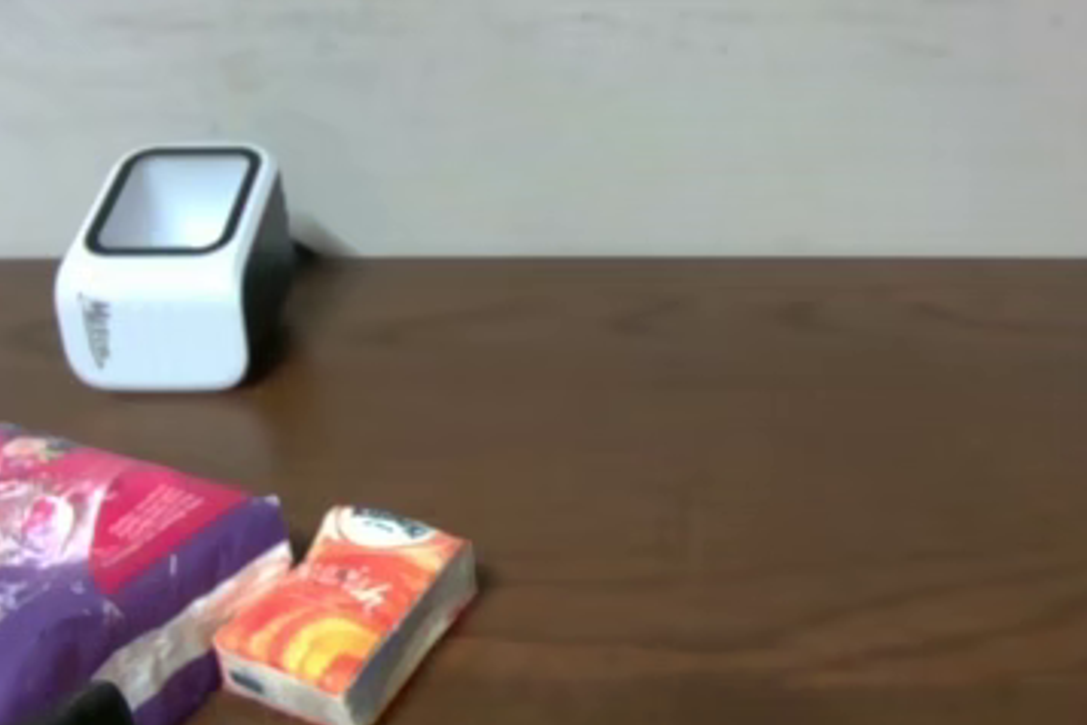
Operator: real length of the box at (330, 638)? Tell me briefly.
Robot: Around 70 millimetres, longest side.
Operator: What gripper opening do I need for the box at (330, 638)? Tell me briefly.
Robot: 49 millimetres wide.
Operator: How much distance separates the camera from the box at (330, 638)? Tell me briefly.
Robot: Roughly 293 millimetres from the viewpoint.
